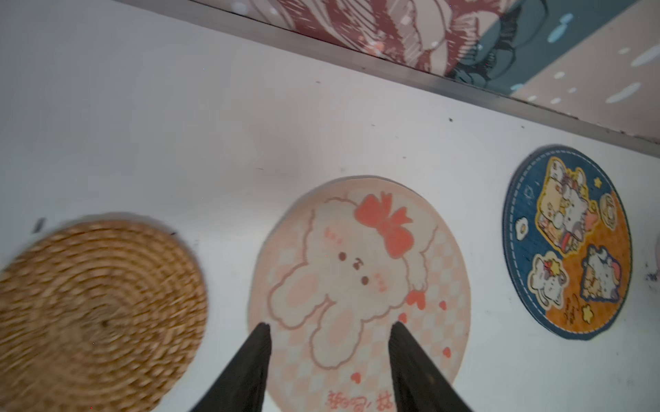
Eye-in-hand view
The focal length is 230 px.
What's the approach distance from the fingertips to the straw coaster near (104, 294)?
About 1.3 in.

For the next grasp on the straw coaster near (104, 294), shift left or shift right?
Left.

